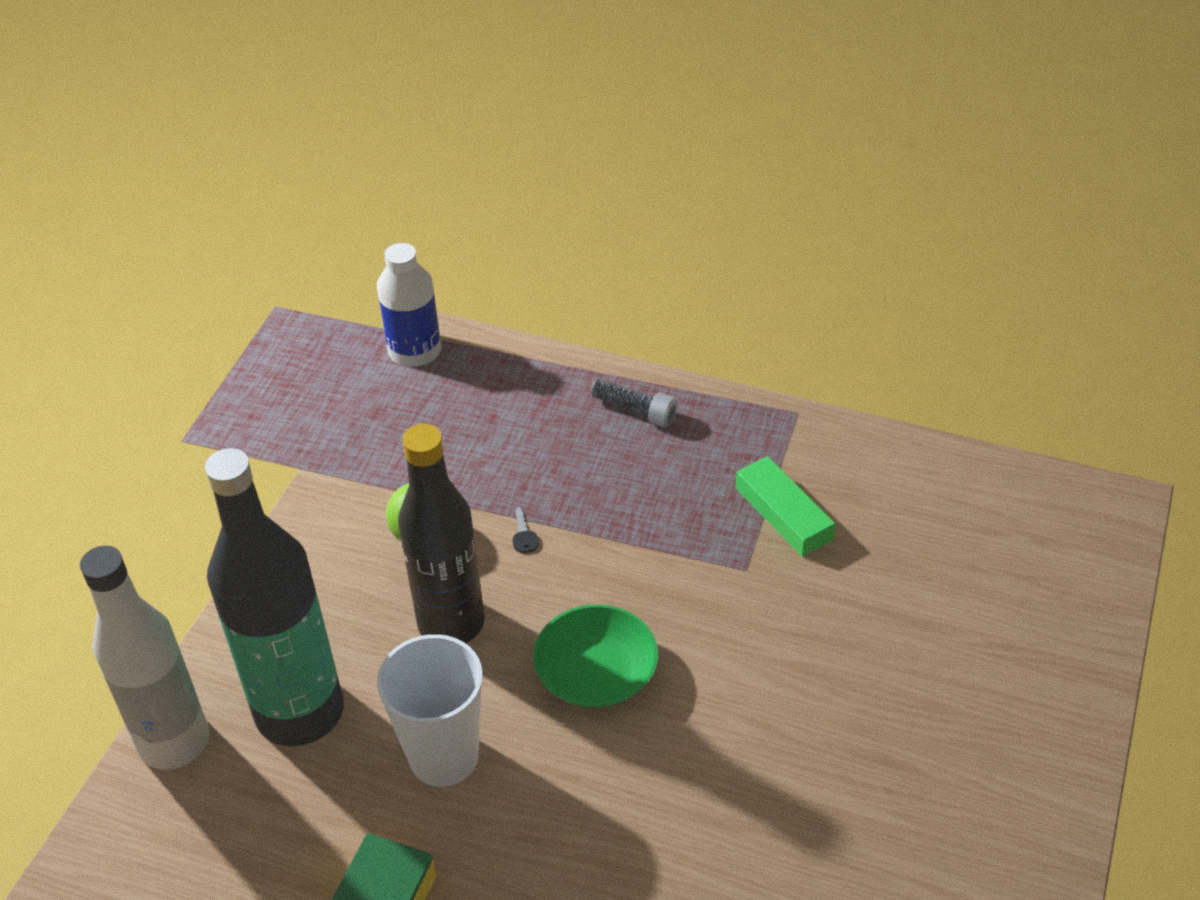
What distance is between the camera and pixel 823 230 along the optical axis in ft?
10.566

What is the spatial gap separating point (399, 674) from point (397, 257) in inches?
18.44

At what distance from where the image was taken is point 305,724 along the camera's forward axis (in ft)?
4.155

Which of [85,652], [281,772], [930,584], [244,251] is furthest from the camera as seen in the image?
[244,251]

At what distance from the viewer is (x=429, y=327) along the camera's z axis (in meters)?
1.569

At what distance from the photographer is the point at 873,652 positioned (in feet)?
4.376

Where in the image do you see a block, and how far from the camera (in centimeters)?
(785,506), 141.8 centimeters

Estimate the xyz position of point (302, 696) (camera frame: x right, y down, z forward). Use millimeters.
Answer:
(-237, 196, 1241)

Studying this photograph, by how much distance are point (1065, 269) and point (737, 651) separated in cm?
202.5

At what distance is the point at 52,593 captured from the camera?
102.89 inches

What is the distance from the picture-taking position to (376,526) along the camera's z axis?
1.448 metres

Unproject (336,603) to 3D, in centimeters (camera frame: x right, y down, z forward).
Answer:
(-23.5, 13.7, 138.6)

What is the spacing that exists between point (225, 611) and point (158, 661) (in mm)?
71

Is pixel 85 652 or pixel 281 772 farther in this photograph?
pixel 85 652

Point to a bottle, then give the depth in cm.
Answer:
(438, 543), 125.0 cm

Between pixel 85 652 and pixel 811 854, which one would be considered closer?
pixel 811 854

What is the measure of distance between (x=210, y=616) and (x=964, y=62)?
275.9 centimetres

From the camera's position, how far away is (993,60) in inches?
143.13

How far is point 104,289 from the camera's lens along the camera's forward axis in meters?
3.154
